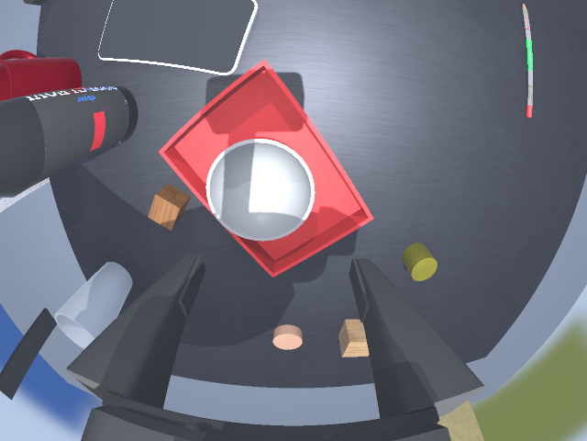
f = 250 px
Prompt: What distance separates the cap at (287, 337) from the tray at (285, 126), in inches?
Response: 10.4

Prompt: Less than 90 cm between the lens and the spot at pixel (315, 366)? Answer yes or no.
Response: yes

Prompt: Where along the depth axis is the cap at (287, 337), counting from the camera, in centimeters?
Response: 31.2

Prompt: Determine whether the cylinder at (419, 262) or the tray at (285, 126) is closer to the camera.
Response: tray

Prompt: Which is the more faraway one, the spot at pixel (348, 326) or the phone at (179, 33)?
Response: spot at pixel (348, 326)

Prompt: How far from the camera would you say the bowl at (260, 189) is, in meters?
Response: 0.223

